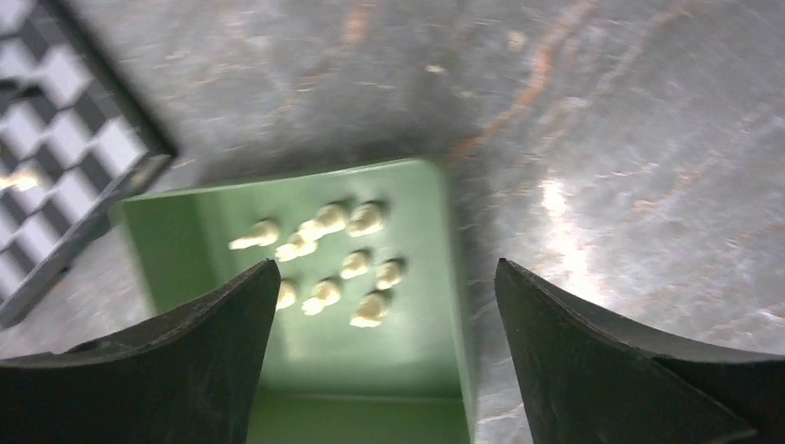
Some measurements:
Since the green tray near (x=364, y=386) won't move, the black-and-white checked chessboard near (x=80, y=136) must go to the right in the image to meet it.
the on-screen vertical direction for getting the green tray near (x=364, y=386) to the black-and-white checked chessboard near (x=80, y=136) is up
